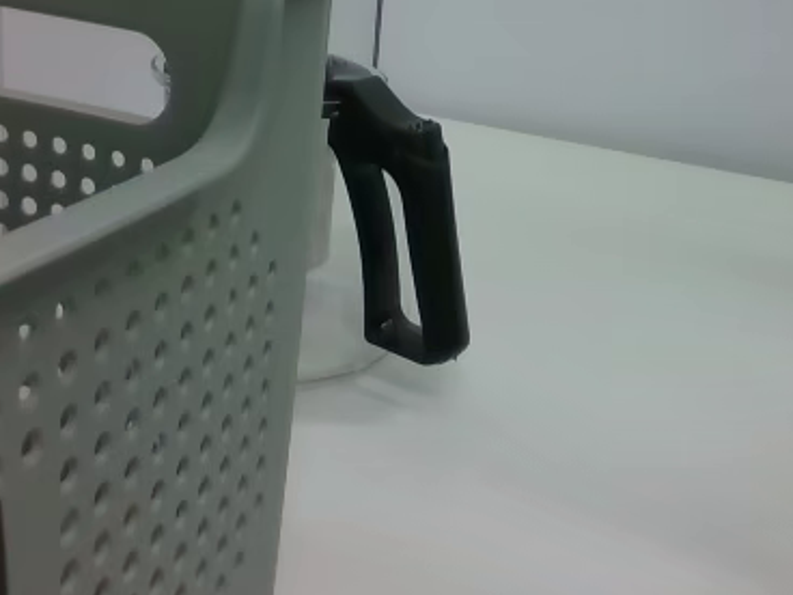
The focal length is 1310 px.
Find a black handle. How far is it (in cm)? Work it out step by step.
Location: (380, 139)
Opposite edges: (374, 73), (429, 363)
Size in pixels = √((429 − 374)² + (363 − 73)²) = 295 px
Real size ≈ 11.2 cm
Depth = focal length × real size / size in pixels = 1310 × 11.2 / 295 = 49.7 cm
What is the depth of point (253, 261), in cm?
29.2
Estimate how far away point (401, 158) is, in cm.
47.4
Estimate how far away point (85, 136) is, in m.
0.377
